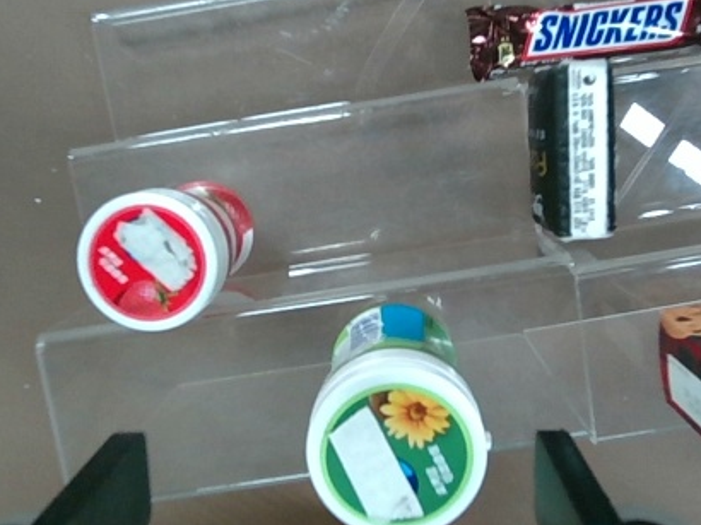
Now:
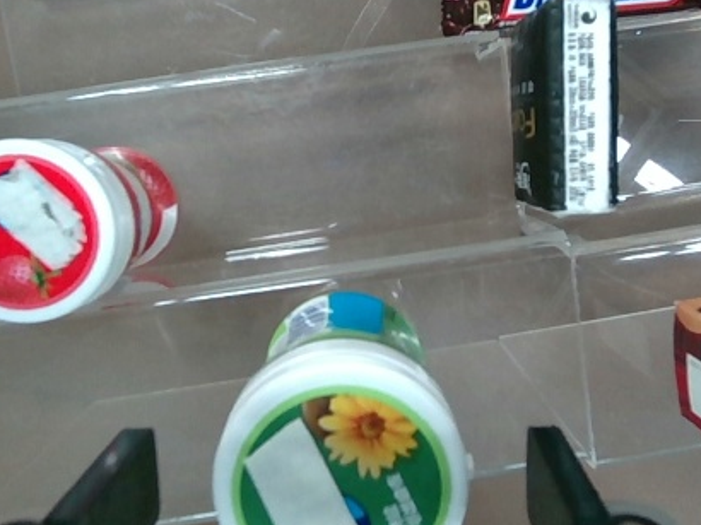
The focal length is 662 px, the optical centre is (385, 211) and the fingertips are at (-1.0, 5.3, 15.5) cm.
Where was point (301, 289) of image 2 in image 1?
[358, 301]
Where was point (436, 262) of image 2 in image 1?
[466, 279]
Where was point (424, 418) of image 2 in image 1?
[455, 406]
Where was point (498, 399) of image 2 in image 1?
[516, 387]
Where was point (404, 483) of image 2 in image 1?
[440, 451]
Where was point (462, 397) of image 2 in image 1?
[486, 386]
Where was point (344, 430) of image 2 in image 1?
[398, 414]
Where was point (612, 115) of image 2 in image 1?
[610, 158]
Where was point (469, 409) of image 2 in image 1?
[492, 396]
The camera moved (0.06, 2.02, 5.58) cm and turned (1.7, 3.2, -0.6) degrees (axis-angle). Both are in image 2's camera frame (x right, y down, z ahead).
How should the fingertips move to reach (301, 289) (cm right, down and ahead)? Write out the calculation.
In image 1: (358, 301)
Lens distortion: small
With the camera's turn undone = (358, 301) rotated by (-1.7, -3.2, 0.6) degrees = (320, 321)
Parallax in y = 321 - 289 = 32 px
Pixels from centre = 321 - 211 = 110 px
Depth = (focal length · move down - pixels from centre · move ahead) / parallax = (662 · 2.02 - 110 · 5.58) / 32 = (1337.24 - 613.8) / 32 = 723.44 / 32 = 22.6 cm
Right of the camera = (x - centre x) · depth / focal length = (301 - 385) · 22.6 / 662 = -2.9 cm
Down from the camera = (y - centre y) · depth / focal length = (289 - 211) · 22.6 / 662 = 2.7 cm
From the fingertips = (right, down, depth) - fingertips = (-2.9, 2.7, 22.6) - (-1.0, 5.3, 15.5) = (-1.9, -2.6, 7.1) cm
Is that point where the fingertips would close? no
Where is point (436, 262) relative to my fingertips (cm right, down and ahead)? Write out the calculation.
In image 1: (466, 279)
Lens distortion: small
With the camera's turn undone = (466, 279) rotated by (-1.7, -3.2, 0.6) degrees = (428, 299)
Parallax in y = 299 - 262 = 37 px
Pixels from centre = 299 - 211 = 88 px
Depth = (focal length · move down - pixels from centre · move ahead) / parallax = (662 · 2.02 - 88 · 5.58) / 37 = (1337.24 - 491.04) / 37 = 846.2 / 37 = 22.9 cm
Right of the camera = (x - centre x) · depth / focal length = (436 - 385) · 22.9 / 662 = 1.8 cm
Down from the camera = (y - centre y) · depth / focal length = (262 - 211) · 22.9 / 662 = 1.8 cm
From the fingertips = (right, down, depth) - fingertips = (1.8, 1.8, 22.9) - (-1.0, 5.3, 15.5) = (2.8, -3.5, 7.4) cm
Is that point where the fingertips would close? no
